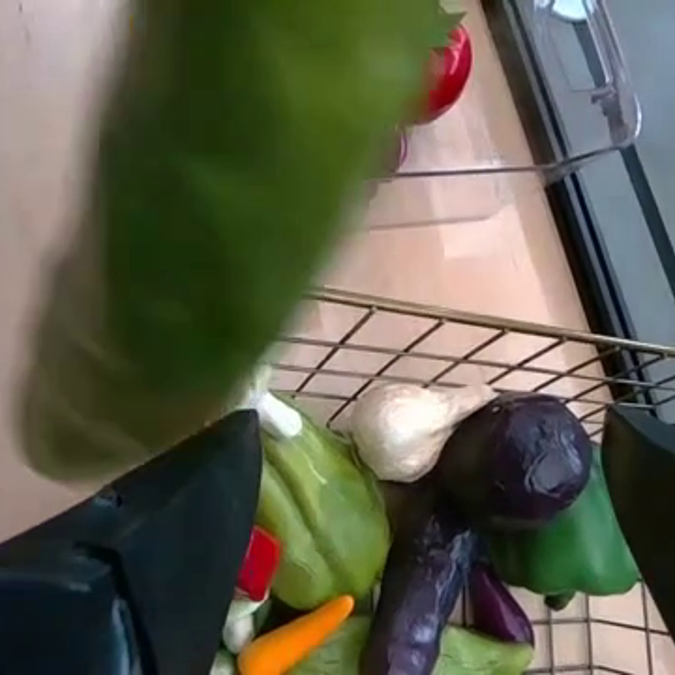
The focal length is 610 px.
will need to grip the eggplant at (512, 467), how wide is it
In millimeters, please.
65 mm
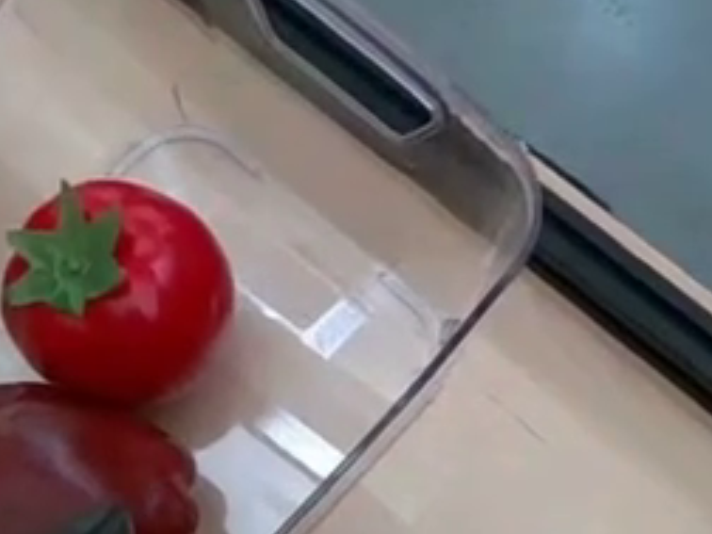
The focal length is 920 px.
will need to grip the red tomato-like fruit at (120, 283), how wide is it
In millimeters, please.
66 mm
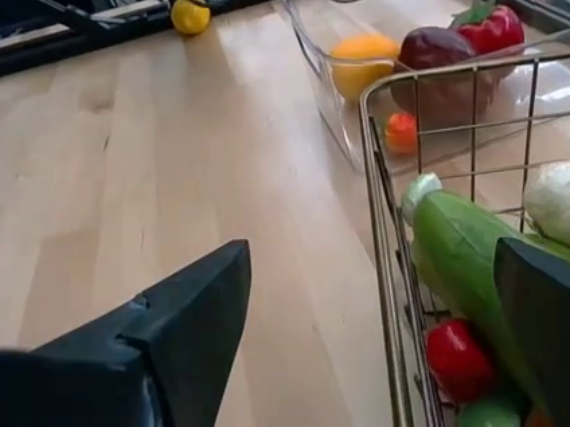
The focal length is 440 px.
will need to grip the red fruit at (460, 364), how wide is it
In millimeters, please.
24 mm
